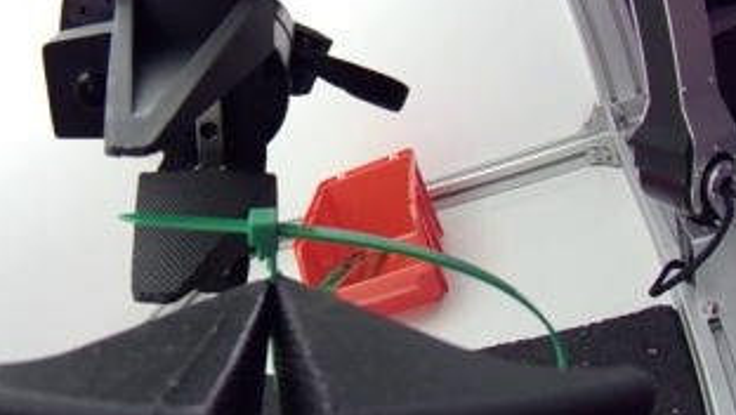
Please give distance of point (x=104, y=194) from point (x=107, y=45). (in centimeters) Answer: approx. 67.6 centimeters
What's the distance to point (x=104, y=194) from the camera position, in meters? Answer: approx. 0.775 meters
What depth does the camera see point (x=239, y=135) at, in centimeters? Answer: approx. 17.9 centimeters
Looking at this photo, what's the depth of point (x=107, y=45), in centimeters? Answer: approx. 17.9 centimeters
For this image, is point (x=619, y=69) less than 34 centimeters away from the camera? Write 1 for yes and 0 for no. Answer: 0
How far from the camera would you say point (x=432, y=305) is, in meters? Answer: approx. 0.601 meters
